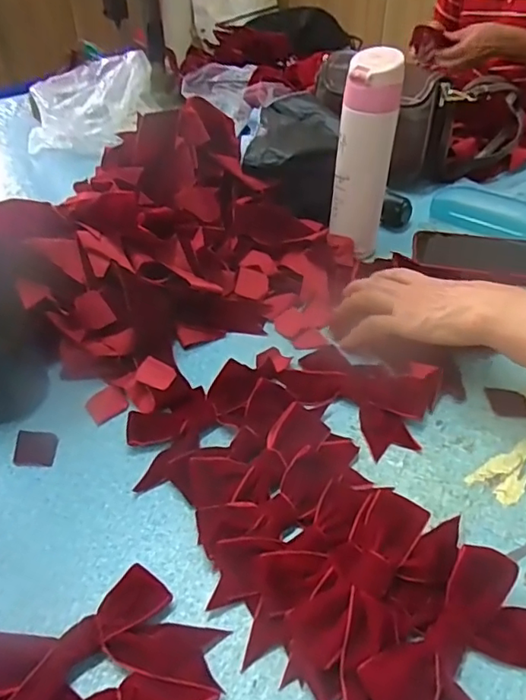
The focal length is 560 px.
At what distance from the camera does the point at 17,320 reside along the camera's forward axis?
47.4cm

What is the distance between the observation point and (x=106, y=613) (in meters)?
0.36

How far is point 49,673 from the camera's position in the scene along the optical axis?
0.33 meters

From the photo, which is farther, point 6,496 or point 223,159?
point 223,159

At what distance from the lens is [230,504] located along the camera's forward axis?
1.359ft

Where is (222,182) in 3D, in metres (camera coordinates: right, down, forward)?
(-0.044, -0.183, 0.614)

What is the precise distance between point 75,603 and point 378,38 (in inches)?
97.42

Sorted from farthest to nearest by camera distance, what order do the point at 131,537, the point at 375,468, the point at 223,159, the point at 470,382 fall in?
the point at 223,159 → the point at 470,382 → the point at 375,468 → the point at 131,537

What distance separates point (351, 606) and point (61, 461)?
9.94 inches

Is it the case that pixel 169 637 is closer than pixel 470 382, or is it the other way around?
pixel 169 637

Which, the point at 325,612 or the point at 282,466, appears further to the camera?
the point at 282,466

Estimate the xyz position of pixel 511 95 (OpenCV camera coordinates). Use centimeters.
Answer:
(34.5, -35.4, 78.0)

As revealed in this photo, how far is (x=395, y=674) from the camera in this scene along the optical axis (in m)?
0.32

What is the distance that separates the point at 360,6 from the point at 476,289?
2.25 meters

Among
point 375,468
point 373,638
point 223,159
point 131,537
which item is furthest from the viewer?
point 223,159

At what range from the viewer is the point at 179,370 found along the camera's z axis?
523 millimetres

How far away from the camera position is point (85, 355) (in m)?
0.50

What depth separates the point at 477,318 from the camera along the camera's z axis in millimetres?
462

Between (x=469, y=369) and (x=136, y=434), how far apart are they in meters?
0.31

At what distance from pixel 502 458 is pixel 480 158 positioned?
56.5 centimetres

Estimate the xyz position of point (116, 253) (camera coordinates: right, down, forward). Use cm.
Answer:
(-13.3, -8.7, 51.1)

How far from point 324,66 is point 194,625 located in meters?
0.74

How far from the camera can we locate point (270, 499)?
421mm
